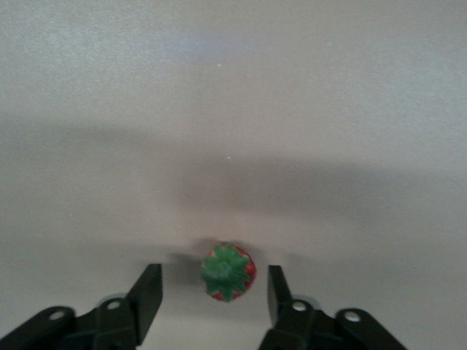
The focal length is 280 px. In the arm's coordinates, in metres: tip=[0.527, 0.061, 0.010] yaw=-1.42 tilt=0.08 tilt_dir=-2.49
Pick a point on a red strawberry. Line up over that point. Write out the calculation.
Red strawberry: at (228, 269)
Going straight down, the gripper lands at: (216, 278)
Offset right in the image ~ 0.006 m
Offset up in the image ~ 0.008 m
Image right, in the arm's axes = (cos(yaw), sin(yaw)) = (cos(-1.42), sin(-1.42)) = (0.150, -0.989)
Image up, in the arm's axes = (-sin(yaw), cos(yaw)) = (0.989, 0.150)
Move = offset right * image right + offset up * image up = 0.006 * (0.150, -0.989) + 0.008 * (0.989, 0.150) = (0.009, -0.005) m
Goal = tip + move = (0.527, 0.061) + (0.009, -0.005) = (0.536, 0.056) m
Distance to move = sqrt(0.009**2 + (-0.005)**2) = 0.010 m
Lined up before moving (within 0.02 m)? 0.010 < 0.02, so yes
